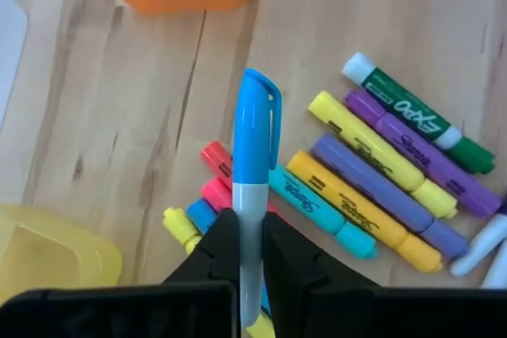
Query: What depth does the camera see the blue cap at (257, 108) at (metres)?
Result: 0.096 metres
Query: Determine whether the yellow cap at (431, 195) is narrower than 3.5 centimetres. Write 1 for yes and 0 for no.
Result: 1
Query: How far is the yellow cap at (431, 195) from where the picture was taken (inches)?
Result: 8.2 inches
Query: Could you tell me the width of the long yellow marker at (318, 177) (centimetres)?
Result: 1.7 centimetres
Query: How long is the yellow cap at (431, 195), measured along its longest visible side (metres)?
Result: 0.028 metres
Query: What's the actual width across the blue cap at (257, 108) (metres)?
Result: 0.015 metres
